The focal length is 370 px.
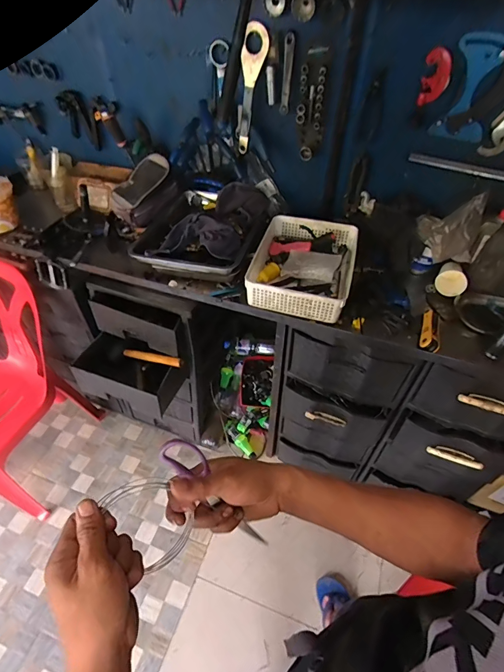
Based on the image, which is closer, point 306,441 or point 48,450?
point 306,441

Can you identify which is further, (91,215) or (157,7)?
(91,215)

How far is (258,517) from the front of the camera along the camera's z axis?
1.424ft

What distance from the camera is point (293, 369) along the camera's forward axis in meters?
1.06

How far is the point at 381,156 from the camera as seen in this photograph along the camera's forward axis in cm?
96.1

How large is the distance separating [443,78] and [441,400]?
0.74 meters

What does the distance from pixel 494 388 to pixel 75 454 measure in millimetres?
1503

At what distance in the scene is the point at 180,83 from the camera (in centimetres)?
101.9

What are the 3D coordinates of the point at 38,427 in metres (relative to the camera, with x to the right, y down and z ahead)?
(-0.931, 0.401, 1.606)

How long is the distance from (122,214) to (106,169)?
32.9 centimetres

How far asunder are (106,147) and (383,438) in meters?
1.28

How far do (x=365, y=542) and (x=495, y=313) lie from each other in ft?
2.51

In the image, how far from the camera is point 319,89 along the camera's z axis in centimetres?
88.4

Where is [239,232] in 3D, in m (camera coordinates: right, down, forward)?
(-0.035, -0.291, 1.038)

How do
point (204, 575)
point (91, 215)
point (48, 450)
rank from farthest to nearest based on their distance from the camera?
1. point (48, 450)
2. point (204, 575)
3. point (91, 215)

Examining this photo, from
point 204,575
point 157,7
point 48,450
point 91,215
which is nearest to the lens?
point 157,7

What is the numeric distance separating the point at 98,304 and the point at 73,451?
761mm

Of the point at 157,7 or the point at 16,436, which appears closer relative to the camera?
the point at 157,7

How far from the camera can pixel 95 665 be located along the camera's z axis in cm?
28.7

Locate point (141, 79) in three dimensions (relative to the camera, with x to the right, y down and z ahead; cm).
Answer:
(-31.1, -72.1, 104.1)

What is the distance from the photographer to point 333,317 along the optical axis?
0.86 meters

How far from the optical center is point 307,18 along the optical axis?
31.88 inches

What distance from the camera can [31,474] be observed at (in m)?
1.47
